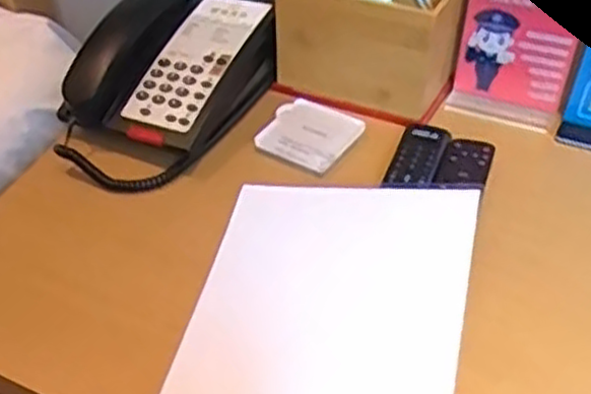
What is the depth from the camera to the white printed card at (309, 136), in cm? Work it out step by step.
Opposite edges: (275, 110), (355, 143)
Physical size parallel to the image plane ≈ 8.5 cm
Size in pixels = √((355 − 275)² + (143 − 110)²) = 87 px
Focal length ≈ 750 px
Depth = focal length × physical size / size in pixels = 750 × 8.5 / 87 = 73.3 cm
